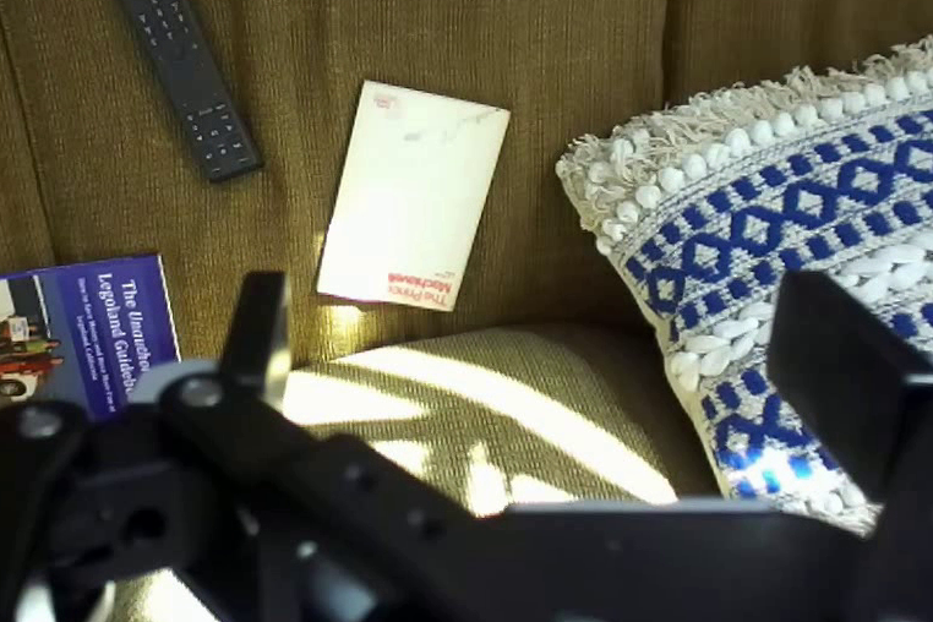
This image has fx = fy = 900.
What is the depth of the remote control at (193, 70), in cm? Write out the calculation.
Real size ≈ 4.6 cm
Endpoints: (161, 85), (214, 61)
Size in pixels = √((214 − 161)² + (85 − 61)²) = 58 px
Distance from the camera = focal length × real size / size in pixels = 900 × 4.6 / 58 = 71.4 cm
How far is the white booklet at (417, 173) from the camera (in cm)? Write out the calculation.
Real size ≈ 18.6 cm
Endpoints: (387, 300), (437, 95)
Size in pixels = √((437 − 387)² + (300 − 95)²) = 211 px
Distance from the camera = focal length × real size / size in pixels = 900 × 18.6 / 211 = 79.3 cm
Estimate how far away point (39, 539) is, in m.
0.090
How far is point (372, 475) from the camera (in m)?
0.092
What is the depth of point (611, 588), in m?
0.080
